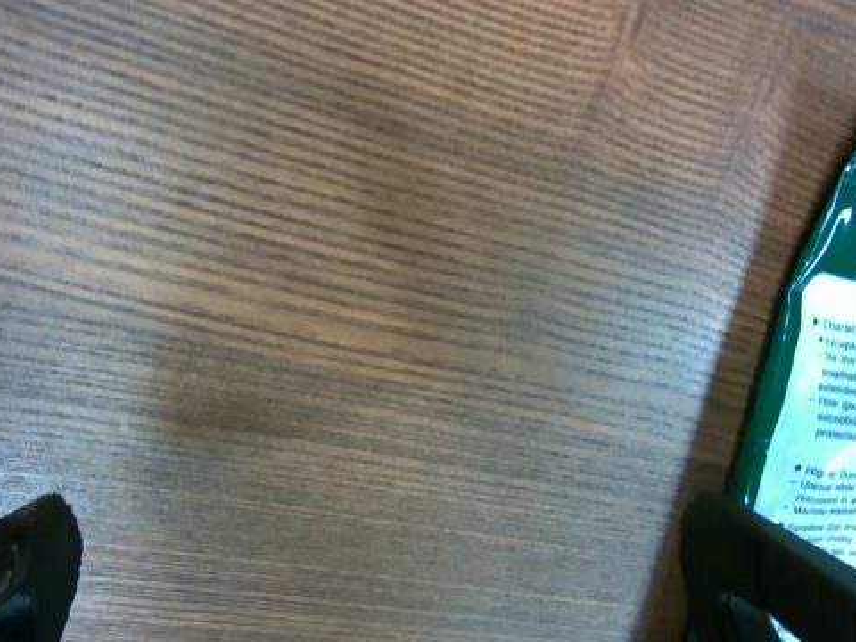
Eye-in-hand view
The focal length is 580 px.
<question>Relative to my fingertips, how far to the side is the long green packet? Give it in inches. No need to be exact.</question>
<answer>right by 4</answer>
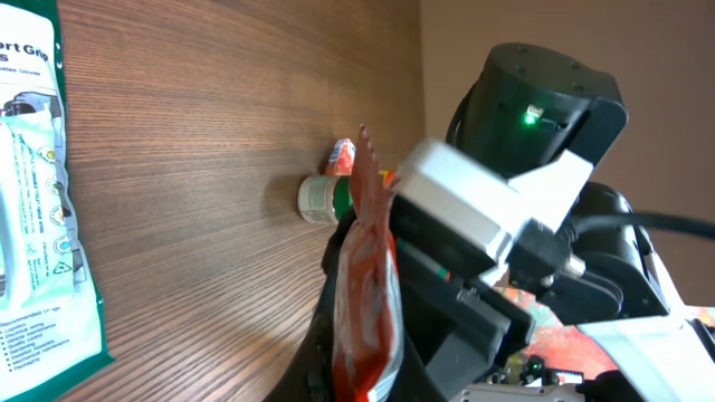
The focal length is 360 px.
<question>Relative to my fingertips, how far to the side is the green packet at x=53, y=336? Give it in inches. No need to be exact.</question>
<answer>left by 8</answer>
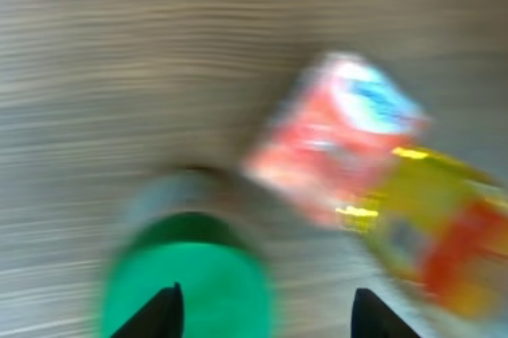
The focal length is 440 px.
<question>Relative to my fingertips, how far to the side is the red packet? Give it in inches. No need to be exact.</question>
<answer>right by 1</answer>
